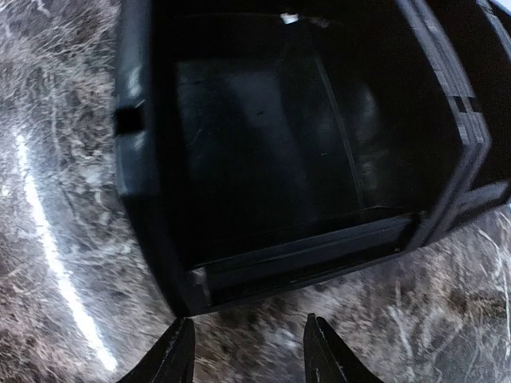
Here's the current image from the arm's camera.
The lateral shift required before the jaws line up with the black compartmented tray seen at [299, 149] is 1.1 in to the right.
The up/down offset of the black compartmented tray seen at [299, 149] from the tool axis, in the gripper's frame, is 1.8 in up.
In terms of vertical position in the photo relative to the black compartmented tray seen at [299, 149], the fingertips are further down.
